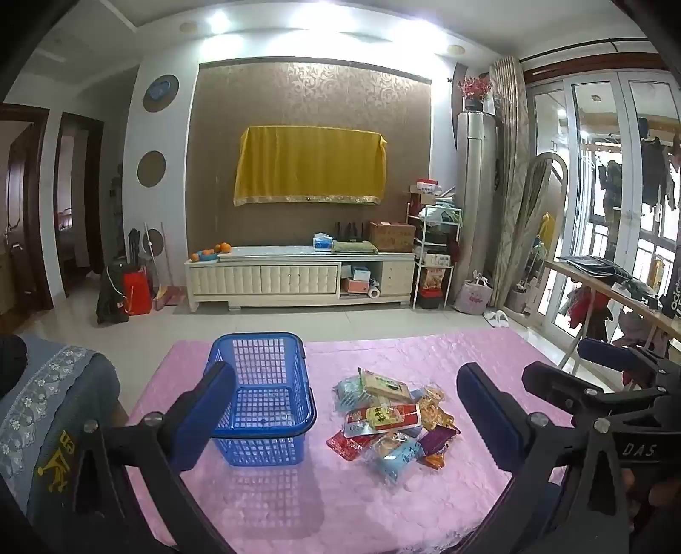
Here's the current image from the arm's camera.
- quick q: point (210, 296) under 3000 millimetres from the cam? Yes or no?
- yes
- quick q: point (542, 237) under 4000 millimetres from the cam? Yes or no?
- yes
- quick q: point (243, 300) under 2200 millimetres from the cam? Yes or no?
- yes
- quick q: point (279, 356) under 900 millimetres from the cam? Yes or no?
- yes
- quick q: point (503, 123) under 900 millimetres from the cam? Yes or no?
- no
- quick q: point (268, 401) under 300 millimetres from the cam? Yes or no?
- no
